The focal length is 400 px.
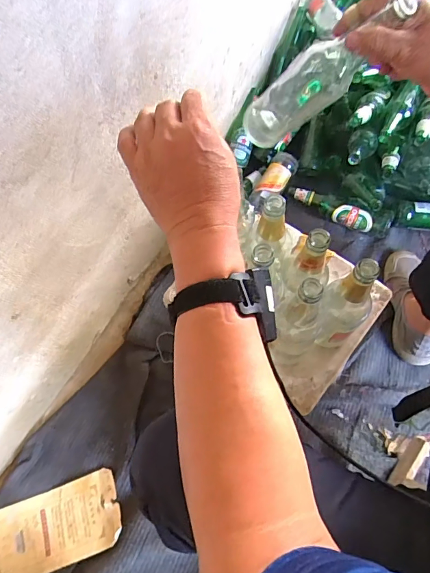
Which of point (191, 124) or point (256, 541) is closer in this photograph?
point (256, 541)

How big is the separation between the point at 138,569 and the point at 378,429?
0.54 metres

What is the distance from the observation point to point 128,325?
0.96 m

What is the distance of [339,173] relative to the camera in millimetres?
1071

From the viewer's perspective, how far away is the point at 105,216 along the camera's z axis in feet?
2.42

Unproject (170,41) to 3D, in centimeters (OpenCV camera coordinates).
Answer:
(-7.2, -40.2, 65.8)

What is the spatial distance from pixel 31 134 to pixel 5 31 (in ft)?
0.39

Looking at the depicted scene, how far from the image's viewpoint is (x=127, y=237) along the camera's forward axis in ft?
2.78

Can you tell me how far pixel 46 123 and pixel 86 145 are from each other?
0.09 meters

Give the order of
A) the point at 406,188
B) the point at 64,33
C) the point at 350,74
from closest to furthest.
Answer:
1. the point at 350,74
2. the point at 64,33
3. the point at 406,188

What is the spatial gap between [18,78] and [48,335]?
461 mm

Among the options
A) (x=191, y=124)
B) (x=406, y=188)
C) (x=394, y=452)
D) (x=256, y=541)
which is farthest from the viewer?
(x=406, y=188)

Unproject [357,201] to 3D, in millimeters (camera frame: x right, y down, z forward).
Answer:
(337, -202, 953)

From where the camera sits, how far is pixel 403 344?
0.87 m

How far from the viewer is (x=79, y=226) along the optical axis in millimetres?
690

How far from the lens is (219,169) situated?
12.79 inches

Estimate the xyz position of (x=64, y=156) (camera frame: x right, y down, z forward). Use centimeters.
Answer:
(-21.9, -18.9, 58.4)

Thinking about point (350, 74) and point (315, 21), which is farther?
point (315, 21)

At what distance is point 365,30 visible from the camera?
0.39 metres

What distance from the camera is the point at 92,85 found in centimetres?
56.5

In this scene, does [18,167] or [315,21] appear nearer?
[18,167]

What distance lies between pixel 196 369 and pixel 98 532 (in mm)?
660

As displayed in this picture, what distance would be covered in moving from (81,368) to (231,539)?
2.495ft
